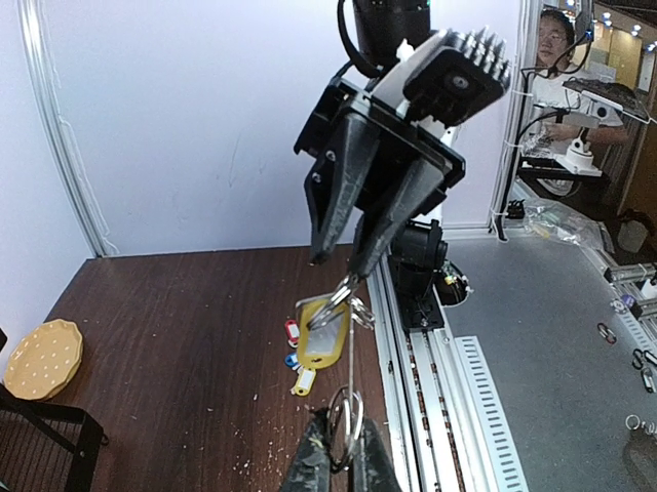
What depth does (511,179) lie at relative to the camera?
70.1 cm

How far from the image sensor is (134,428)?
0.396m

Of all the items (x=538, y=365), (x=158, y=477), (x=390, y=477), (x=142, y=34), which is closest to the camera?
(x=390, y=477)

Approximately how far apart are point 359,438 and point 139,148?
0.771 meters

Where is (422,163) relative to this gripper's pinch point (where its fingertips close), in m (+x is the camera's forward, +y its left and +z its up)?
(0.090, -0.046, 0.104)

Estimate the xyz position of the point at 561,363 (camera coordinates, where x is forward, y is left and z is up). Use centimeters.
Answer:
(46.0, -35.9, -17.3)

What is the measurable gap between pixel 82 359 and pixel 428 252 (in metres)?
0.628

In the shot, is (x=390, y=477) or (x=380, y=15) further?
(x=380, y=15)

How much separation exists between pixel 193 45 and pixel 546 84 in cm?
71.2

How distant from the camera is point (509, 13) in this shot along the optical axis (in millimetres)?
496

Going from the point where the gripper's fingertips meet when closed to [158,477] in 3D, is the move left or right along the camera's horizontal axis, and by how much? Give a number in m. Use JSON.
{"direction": "left", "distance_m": 0.234}

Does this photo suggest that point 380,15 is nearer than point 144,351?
Yes

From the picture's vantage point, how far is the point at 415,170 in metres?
0.181

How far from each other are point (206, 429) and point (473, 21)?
31.96 inches

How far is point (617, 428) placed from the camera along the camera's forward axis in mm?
349

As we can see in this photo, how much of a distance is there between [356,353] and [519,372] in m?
0.257

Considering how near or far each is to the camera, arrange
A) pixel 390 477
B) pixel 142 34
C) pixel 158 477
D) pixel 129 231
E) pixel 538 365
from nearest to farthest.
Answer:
pixel 390 477
pixel 158 477
pixel 538 365
pixel 142 34
pixel 129 231

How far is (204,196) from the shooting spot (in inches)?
28.47

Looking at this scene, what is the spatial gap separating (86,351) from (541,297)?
86.0cm

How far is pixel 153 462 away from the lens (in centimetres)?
35.8

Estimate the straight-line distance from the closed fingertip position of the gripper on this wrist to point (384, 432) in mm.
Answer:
364

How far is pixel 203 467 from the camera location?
1.186ft

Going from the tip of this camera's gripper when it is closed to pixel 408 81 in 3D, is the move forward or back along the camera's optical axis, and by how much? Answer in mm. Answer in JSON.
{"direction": "forward", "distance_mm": 58}

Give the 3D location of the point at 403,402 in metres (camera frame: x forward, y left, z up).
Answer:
(0.441, -0.090, -0.201)

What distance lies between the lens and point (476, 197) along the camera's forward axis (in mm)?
741

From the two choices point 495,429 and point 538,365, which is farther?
point 538,365

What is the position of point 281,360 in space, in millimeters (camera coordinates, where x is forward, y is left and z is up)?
(506, 86, -159)
